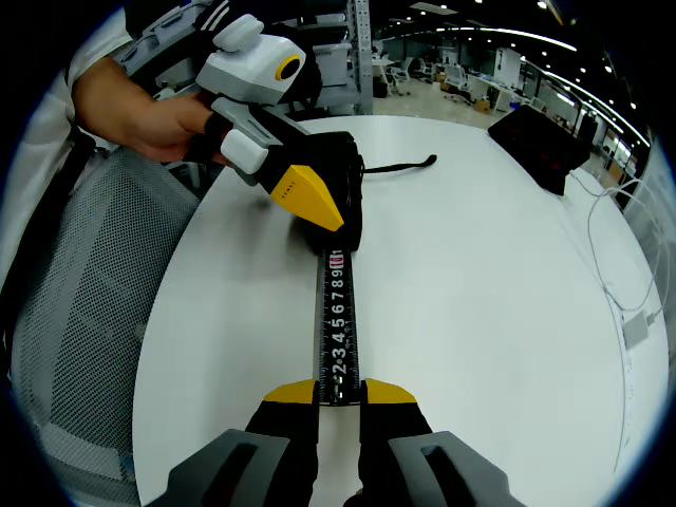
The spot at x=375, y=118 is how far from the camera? around 39.4 centimeters
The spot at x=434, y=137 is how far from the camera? around 33.2 centimeters
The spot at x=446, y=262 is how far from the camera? around 18.5 centimeters
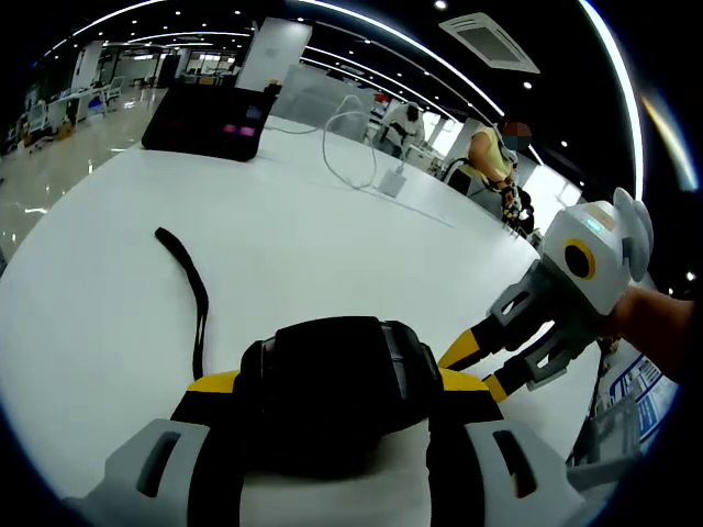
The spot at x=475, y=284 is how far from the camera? around 36.5 centimeters
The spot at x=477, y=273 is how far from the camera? around 40.6 centimeters
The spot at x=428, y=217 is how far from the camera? around 52.1 centimeters
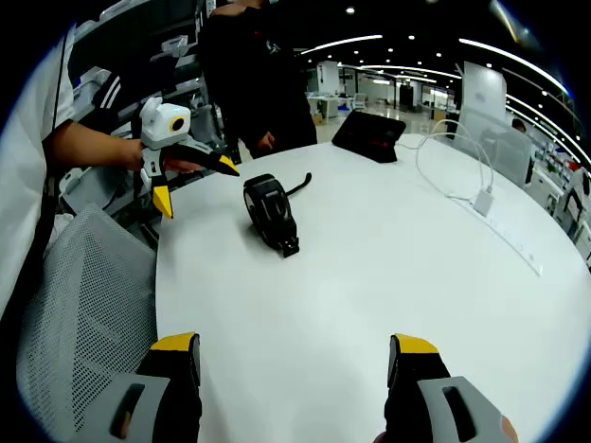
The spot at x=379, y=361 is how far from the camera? around 14.1 centimeters
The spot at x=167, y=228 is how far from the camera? around 35.1 centimeters
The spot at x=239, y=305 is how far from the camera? around 20.6 centimeters
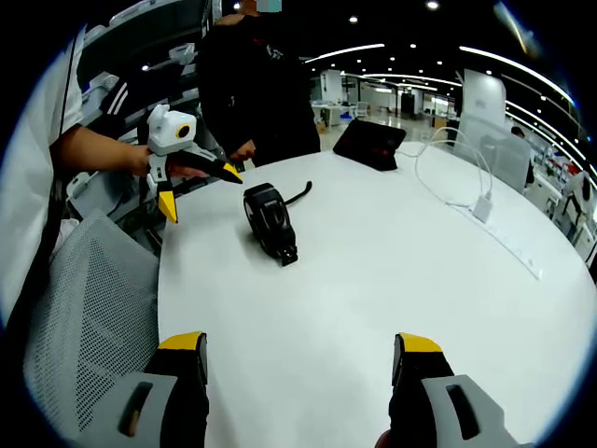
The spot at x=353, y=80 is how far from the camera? around 413.6 centimeters
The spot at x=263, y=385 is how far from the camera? around 14.4 centimeters
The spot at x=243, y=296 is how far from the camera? around 22.7 centimeters
